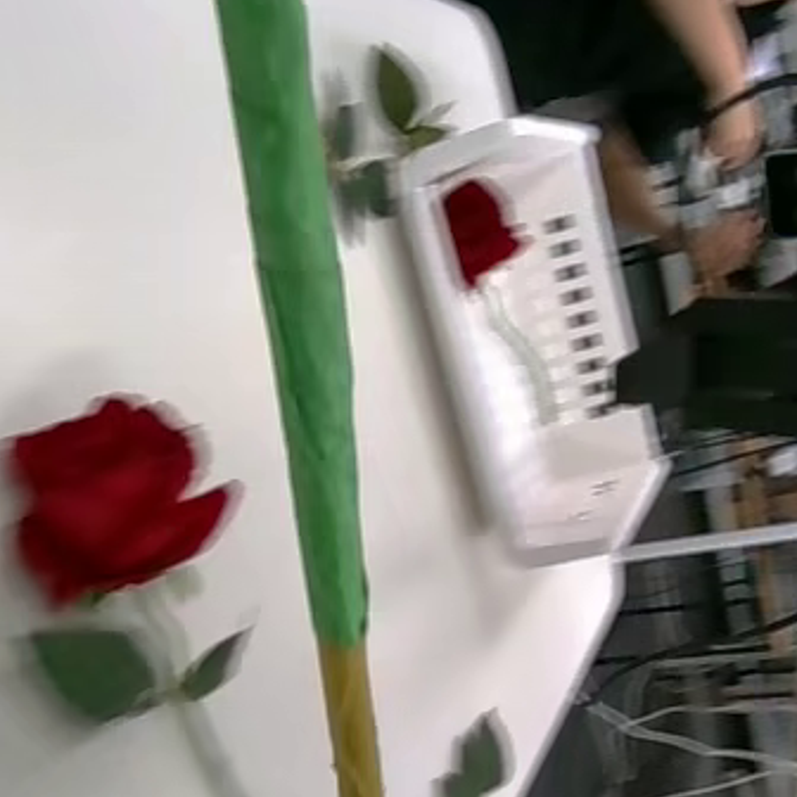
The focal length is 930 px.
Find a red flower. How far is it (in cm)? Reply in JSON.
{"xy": [477, 226], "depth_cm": 78.5}
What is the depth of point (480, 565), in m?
0.841
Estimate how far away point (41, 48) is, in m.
0.445
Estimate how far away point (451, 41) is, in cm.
95.7
